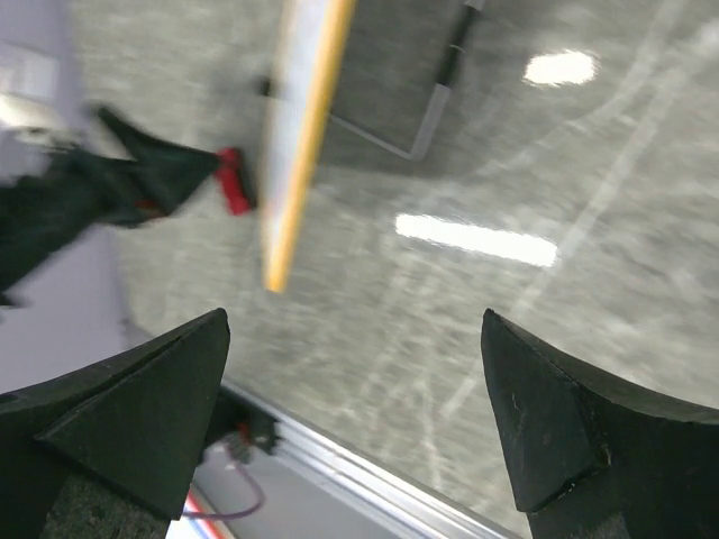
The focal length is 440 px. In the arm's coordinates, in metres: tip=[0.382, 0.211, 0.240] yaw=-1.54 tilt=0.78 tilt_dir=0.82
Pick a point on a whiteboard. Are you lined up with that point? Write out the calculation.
Whiteboard: at (318, 36)
Where the gripper would land if lowered straight down: (542, 205)
Offset right in the image: about -0.080 m
Offset up in the image: about 0.101 m
Image right, in the arm's axes = (cos(yaw), sin(yaw)) = (cos(-1.54), sin(-1.54)) = (0.031, -1.000)
Image up, in the arm's axes = (-sin(yaw), cos(yaw)) = (1.000, 0.031)
Move = offset right * image right + offset up * image up = -0.080 * (0.031, -1.000) + 0.101 * (1.000, 0.031) = (0.099, 0.083) m
Target = tip + move = (0.382, 0.211) + (0.099, 0.083) = (0.481, 0.294) m
Length of the move = sqrt(0.099^2 + 0.083^2) = 0.129 m
Lined up (within 0.02 m)? 0.129 >= 0.02, so no
